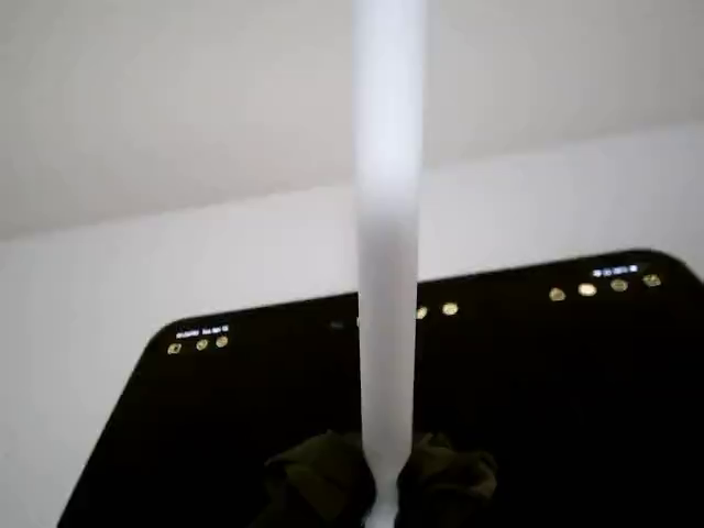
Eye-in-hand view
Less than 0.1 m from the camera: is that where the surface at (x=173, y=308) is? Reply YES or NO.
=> NO
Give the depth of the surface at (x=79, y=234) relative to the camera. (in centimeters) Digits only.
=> 30.2
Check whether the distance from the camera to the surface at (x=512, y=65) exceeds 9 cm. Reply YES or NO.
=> YES
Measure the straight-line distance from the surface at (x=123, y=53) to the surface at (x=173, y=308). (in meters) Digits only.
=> 0.151
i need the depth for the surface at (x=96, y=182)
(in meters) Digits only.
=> 0.275
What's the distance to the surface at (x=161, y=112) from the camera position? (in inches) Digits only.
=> 9.5
